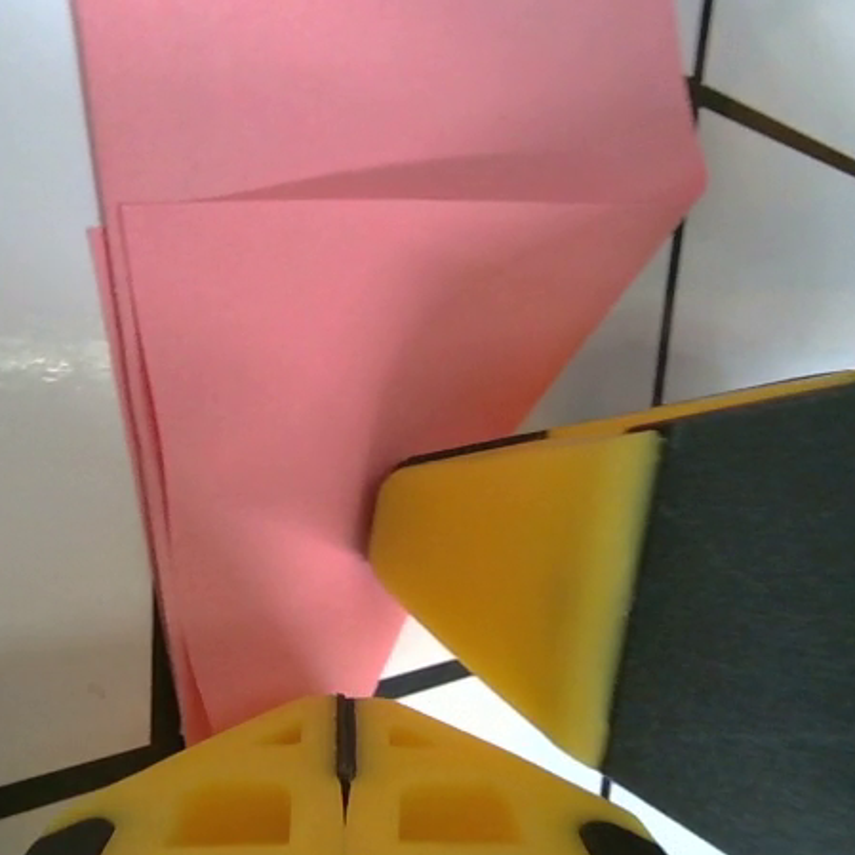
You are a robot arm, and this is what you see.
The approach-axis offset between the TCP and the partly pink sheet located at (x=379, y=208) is 3 centimeters.
